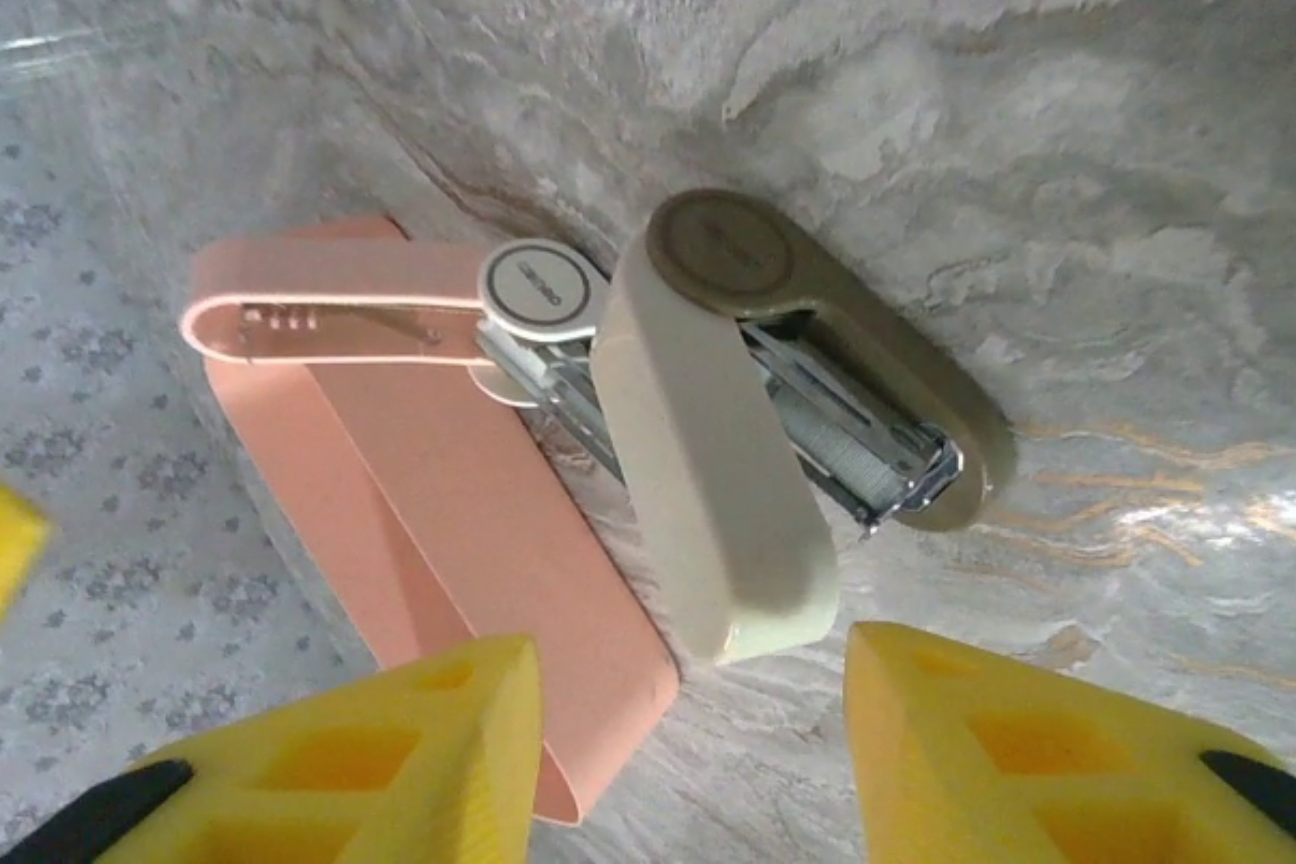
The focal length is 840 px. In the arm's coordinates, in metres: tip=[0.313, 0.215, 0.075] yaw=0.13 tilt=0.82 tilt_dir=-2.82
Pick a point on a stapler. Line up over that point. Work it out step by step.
Stapler: at (733, 456)
Where the gripper would land: (743, 625)
Error right in the image ≈ -0.012 m
Error up in the image ≈ 0.012 m
Image right, in the arm's axes = (cos(yaw), sin(yaw)) = (cos(0.13), sin(0.13)) = (0.992, 0.130)
Image up, in the arm's axes = (-sin(yaw), cos(yaw)) = (-0.130, 0.992)
Move = error right × image right + error up × image up = -0.012 × (0.992, 0.130) + 0.012 × (-0.130, 0.992) = (-0.013, 0.010) m
New position = tip + move = (0.313, 0.215) + (-0.013, 0.010) = (0.300, 0.225) m
Distance to move = √((-0.013)² + 0.010²) = 0.016 m
Lined up before the move (within 0.02 m)? 0.016 < 0.02, so yes
